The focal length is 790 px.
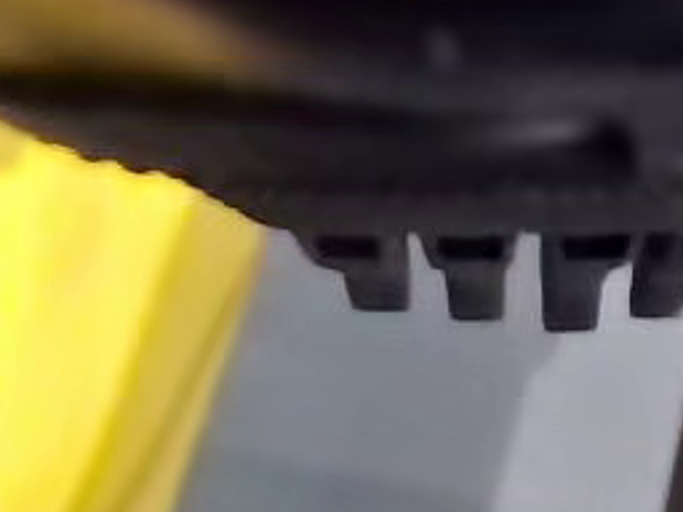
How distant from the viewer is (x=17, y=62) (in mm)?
56

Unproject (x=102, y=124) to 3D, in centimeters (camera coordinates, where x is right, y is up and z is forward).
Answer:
(-1.5, 0.8, 5.9)

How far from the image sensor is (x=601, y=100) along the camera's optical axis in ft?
0.15

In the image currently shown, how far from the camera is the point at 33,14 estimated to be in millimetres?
52

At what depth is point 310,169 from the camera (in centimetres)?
6.0

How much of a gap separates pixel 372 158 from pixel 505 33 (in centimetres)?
1.5

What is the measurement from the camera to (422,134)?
2.05 inches

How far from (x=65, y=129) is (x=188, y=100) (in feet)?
0.04

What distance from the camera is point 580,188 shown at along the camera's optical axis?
0.06 meters

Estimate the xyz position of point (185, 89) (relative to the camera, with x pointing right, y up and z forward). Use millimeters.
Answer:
(-9, 10, 53)

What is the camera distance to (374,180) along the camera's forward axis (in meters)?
0.06

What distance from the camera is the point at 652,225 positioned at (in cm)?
6.5

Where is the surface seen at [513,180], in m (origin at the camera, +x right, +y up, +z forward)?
(0.013, 0.006, 0.059)

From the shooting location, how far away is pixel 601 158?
0.177 ft
